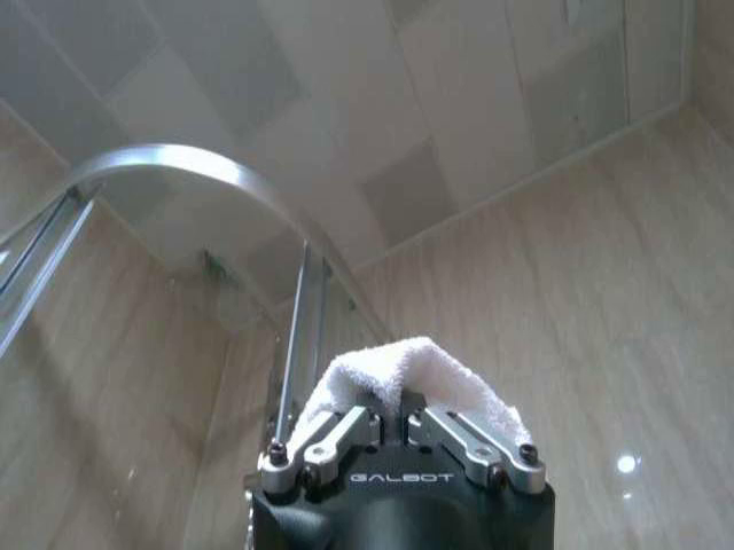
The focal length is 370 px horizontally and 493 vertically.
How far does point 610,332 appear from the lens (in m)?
0.986

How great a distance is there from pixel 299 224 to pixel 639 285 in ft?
3.042

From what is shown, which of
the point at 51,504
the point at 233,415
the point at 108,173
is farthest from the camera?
the point at 233,415

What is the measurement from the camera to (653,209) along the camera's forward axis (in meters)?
1.090

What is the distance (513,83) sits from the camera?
1.181 m

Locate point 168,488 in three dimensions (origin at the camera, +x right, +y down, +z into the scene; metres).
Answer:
(-0.735, 0.563, 1.334)

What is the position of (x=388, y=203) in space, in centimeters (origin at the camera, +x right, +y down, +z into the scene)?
(6.2, -22.0, 141.6)

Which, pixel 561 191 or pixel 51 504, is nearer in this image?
pixel 51 504

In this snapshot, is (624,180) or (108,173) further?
(624,180)

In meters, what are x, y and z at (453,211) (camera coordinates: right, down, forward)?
(0.314, -0.200, 1.434)

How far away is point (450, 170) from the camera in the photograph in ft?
4.402

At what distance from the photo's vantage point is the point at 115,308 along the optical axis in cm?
133.6

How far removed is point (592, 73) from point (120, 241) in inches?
67.53

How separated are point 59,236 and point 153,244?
57.2 cm

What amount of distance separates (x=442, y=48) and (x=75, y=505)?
1.483 meters

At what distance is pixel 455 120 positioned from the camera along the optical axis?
124.4cm

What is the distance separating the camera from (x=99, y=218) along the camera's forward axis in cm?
137.3

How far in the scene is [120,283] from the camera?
1.378m

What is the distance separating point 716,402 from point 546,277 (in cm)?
45.1

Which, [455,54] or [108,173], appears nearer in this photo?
[108,173]

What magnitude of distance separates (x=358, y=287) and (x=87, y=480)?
0.932m

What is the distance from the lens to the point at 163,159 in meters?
0.898

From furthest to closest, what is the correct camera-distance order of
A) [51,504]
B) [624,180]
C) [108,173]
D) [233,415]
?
[233,415] > [624,180] > [51,504] > [108,173]
